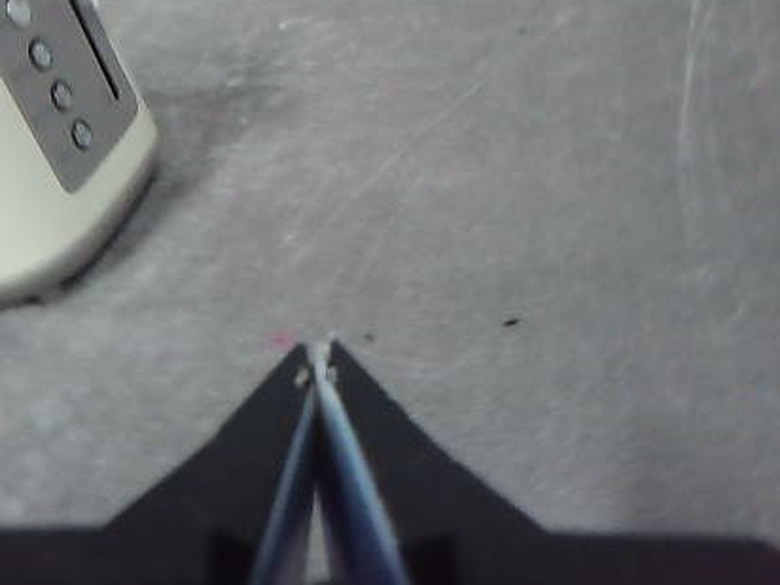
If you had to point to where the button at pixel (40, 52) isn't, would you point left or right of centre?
right
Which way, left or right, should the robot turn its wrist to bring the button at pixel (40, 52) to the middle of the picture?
left
